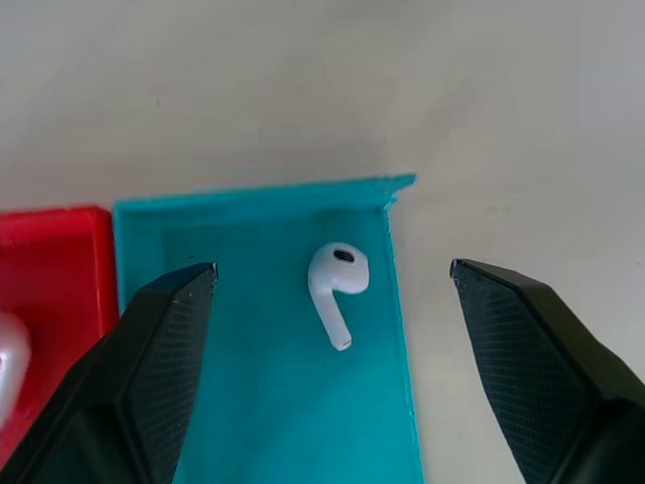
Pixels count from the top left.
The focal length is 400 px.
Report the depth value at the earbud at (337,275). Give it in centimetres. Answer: around 11.6 cm
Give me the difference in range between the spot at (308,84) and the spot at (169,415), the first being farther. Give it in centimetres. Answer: around 6.6 cm
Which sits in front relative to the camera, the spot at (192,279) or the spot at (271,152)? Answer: the spot at (192,279)
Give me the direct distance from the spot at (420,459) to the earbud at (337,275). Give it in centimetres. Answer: around 6.3 cm
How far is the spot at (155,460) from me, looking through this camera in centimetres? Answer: around 6.4 cm
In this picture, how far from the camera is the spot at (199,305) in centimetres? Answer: around 8.7 cm
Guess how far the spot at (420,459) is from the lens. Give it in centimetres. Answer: around 12.2 cm
